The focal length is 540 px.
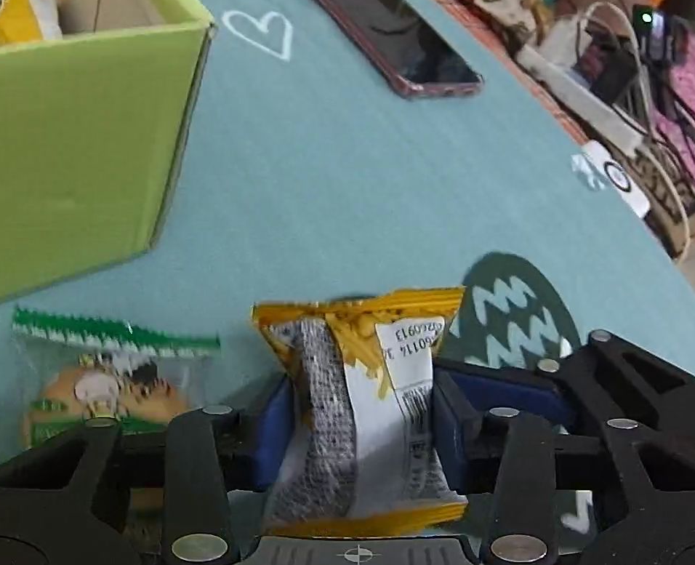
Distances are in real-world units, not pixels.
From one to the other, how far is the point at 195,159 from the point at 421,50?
18.7 cm

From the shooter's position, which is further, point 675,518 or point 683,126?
point 683,126

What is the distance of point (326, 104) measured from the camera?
26.6 centimetres

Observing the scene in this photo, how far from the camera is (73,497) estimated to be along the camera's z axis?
69mm

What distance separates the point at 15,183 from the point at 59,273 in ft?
0.15

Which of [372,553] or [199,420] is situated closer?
[372,553]

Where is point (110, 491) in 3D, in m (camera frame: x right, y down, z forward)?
(-0.039, 0.035, 0.079)

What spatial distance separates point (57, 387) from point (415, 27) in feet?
1.05

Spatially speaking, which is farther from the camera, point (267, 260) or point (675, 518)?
point (267, 260)

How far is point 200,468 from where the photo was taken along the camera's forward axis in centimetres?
8.1

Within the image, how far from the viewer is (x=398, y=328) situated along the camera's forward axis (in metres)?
0.15

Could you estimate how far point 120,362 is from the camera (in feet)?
0.45

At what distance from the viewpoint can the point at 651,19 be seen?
616 mm

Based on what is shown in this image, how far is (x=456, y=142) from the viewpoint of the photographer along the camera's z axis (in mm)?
296

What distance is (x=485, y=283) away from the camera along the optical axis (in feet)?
0.79

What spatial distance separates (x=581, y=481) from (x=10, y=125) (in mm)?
139

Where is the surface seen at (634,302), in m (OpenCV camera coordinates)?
(0.168, 0.013, 0.286)

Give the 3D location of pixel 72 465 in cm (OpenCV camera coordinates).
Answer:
(-5.0, 3.3, 8.5)

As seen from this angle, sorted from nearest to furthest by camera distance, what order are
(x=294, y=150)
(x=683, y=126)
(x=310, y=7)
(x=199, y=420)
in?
1. (x=199, y=420)
2. (x=294, y=150)
3. (x=310, y=7)
4. (x=683, y=126)

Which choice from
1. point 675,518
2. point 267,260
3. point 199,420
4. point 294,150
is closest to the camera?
point 675,518

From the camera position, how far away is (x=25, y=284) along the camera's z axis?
0.15 meters

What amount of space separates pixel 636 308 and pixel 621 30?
1.684 feet

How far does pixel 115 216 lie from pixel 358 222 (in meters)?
0.11
